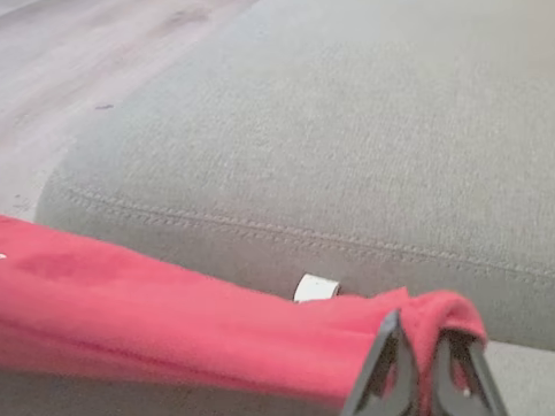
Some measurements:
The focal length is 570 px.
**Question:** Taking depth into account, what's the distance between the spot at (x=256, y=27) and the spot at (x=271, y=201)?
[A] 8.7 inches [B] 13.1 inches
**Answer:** B

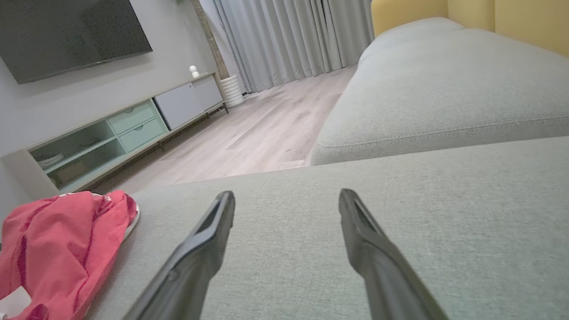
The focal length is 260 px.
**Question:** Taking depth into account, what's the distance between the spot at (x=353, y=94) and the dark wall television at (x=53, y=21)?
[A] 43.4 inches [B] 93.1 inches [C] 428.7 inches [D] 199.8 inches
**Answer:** B

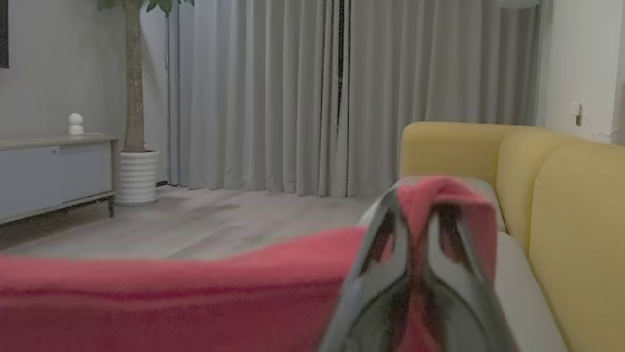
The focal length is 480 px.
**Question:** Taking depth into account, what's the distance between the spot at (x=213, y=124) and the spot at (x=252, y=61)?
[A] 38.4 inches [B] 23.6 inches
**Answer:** B

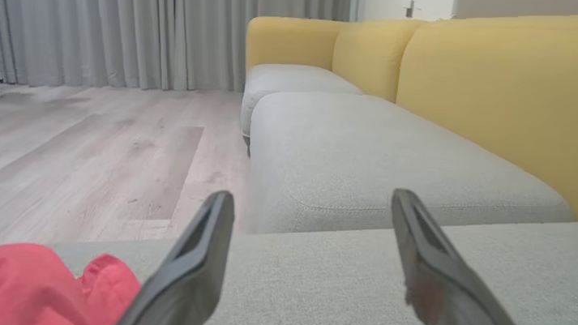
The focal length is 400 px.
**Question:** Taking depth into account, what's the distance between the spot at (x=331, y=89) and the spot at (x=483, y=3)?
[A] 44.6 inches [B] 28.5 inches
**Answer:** B

